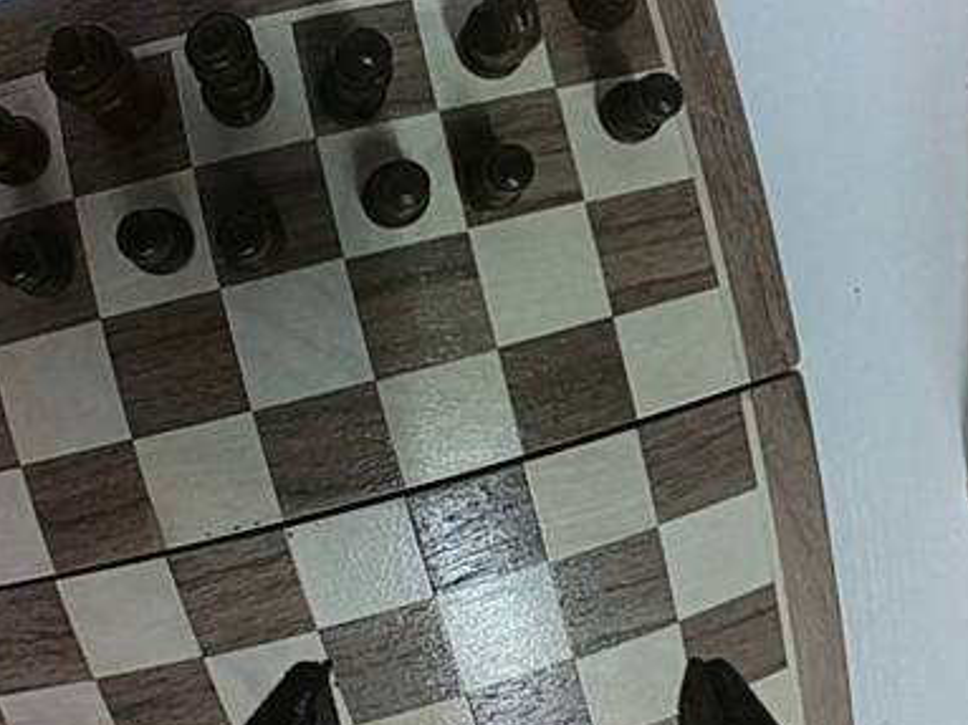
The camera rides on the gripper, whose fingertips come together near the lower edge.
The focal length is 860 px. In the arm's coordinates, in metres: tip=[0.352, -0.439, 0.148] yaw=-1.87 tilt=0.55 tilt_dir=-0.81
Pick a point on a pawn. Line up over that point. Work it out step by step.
Pawn: at (638, 104)
Where the gripper would land: (385, 493)
Gap right in the picture ≈ 0.055 m
Gap up in the picture ≈ 0.092 m
Picture right, in the arm's axes = (cos(yaw), sin(yaw)) = (cos(-1.87), sin(-1.87)) = (-0.295, -0.956)
Picture up, in the arm's axes = (-sin(yaw), cos(yaw)) = (0.956, -0.295)
Move = gap right × picture right + gap up × picture up = 0.055 × (-0.295, -0.956) + 0.092 × (0.956, -0.295) = (0.072, -0.080) m
Target = tip + move = (0.352, -0.439) + (0.072, -0.080) = (0.424, -0.519) m
Distance to move = √(0.072² + (-0.080)²) = 0.108 m
Already lined up (within 0.02 m)? 0.108 ≥ 0.02, so no
